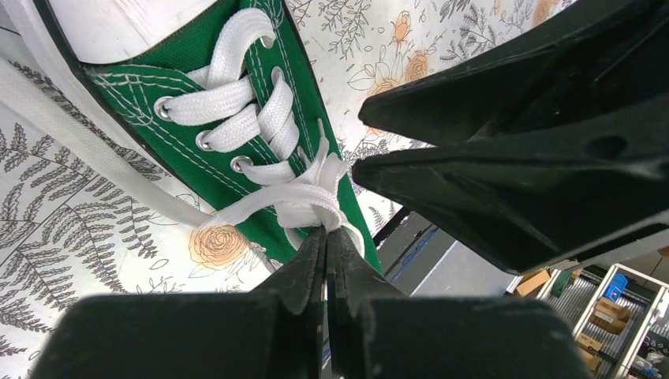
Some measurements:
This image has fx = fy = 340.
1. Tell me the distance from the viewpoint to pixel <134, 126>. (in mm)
114 mm
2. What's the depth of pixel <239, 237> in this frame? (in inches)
8.2 in
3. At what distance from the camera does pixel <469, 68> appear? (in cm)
13.1 cm
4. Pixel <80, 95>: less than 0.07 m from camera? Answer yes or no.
no
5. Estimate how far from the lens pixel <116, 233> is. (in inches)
6.2 in
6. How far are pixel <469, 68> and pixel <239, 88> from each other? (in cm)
8.8 cm
